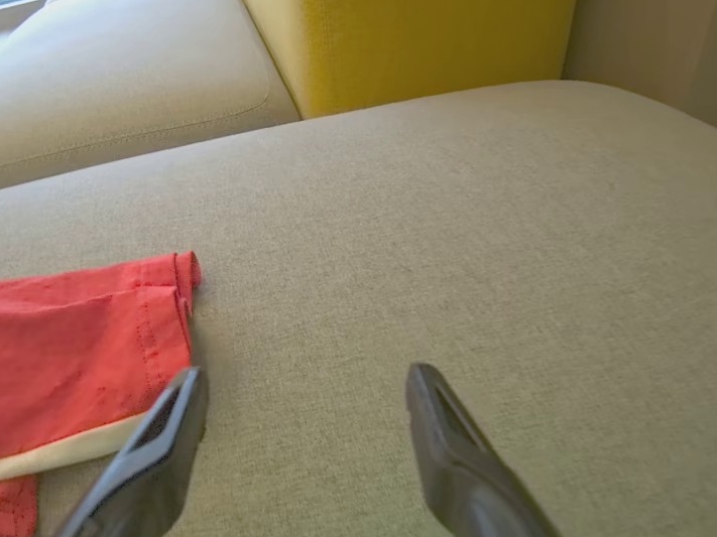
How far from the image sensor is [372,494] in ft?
0.577

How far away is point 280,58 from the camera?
0.747 metres

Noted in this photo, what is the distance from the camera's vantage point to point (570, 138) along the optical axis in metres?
0.385

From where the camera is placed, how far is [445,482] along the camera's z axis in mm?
78

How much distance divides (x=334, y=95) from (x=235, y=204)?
1.073 ft

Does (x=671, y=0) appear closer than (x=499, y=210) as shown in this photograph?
No

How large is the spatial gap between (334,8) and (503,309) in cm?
43.5

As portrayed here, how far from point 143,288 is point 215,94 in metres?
0.492

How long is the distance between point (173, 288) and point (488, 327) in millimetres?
143

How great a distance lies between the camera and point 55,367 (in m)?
0.188

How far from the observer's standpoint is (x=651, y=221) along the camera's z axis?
296 millimetres

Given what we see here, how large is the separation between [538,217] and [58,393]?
262 millimetres

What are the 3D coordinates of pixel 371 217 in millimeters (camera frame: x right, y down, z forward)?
(7, -30, 306)

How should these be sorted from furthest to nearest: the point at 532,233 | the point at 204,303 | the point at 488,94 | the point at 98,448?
the point at 488,94, the point at 532,233, the point at 204,303, the point at 98,448

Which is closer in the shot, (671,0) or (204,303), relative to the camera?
(204,303)

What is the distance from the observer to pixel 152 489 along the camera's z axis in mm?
69

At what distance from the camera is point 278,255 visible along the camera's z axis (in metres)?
0.279

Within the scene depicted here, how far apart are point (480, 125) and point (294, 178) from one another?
15.6 cm

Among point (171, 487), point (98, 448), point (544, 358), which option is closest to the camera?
point (171, 487)

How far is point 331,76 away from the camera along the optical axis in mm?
596

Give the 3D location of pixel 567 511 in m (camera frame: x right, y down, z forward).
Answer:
(0.072, 0.084, 0.169)

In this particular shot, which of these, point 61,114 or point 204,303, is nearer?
point 204,303

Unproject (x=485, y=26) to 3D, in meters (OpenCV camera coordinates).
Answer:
(0.135, -0.259, 0.593)
